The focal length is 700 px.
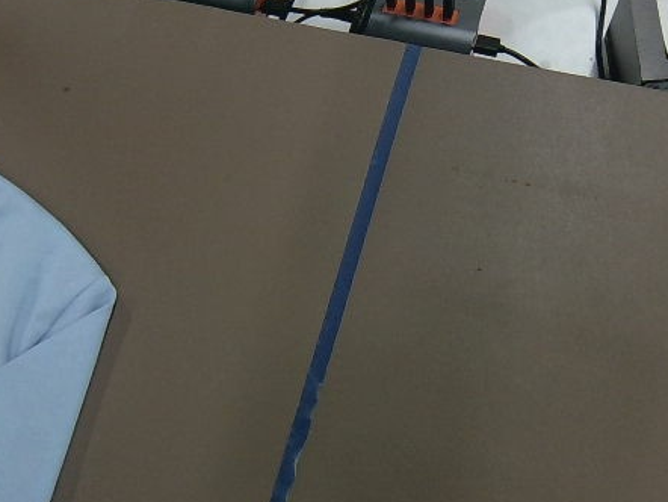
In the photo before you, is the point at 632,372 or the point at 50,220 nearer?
the point at 632,372

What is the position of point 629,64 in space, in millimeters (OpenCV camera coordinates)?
(211, -134, 487)

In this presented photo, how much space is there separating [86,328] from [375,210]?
0.600 ft

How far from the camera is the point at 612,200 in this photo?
0.404 metres

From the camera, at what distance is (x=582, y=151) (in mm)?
415

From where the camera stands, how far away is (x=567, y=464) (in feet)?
1.200

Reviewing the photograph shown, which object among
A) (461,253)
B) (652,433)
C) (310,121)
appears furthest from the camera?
(310,121)

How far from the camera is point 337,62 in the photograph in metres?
0.456

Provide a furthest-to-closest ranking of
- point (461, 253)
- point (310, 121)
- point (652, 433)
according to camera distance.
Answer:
point (310, 121), point (461, 253), point (652, 433)

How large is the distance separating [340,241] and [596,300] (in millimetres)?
153

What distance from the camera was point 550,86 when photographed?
0.430 metres

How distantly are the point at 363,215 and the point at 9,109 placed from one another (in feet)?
0.813

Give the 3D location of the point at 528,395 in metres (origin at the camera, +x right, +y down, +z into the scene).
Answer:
(0.108, 0.080, 0.379)

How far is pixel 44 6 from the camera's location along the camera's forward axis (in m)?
0.501

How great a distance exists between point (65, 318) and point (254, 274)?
115mm

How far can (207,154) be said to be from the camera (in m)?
0.451

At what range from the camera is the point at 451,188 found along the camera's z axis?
0.421 metres

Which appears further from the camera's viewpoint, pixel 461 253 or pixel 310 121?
pixel 310 121

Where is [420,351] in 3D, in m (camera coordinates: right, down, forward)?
(0.050, 0.057, 0.395)

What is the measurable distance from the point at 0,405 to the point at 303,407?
175 millimetres

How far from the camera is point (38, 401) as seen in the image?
415 mm

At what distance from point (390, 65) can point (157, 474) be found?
28.3 centimetres
